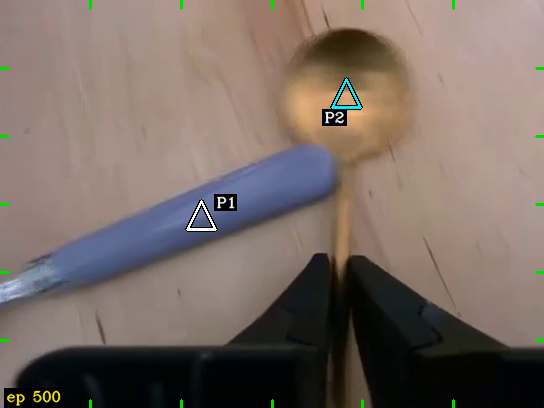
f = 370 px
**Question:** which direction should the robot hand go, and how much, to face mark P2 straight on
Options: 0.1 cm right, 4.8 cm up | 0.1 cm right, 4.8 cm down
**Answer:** 0.1 cm right, 4.8 cm up

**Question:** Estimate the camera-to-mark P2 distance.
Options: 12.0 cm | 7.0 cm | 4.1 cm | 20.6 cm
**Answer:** 12.0 cm

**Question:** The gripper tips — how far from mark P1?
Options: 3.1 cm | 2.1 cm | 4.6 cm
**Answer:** 4.6 cm

